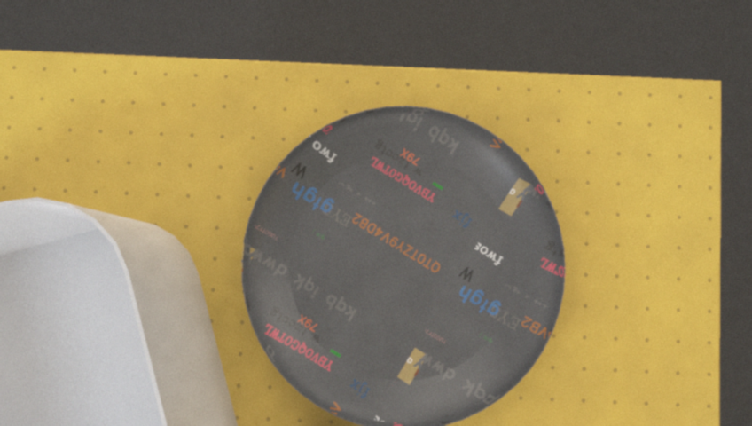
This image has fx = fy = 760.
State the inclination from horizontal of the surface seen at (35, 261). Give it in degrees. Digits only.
0
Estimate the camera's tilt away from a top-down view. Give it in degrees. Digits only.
5
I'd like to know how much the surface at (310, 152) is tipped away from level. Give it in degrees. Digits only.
42
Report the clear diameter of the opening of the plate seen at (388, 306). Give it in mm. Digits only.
269
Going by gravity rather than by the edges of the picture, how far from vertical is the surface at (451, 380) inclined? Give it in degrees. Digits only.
62
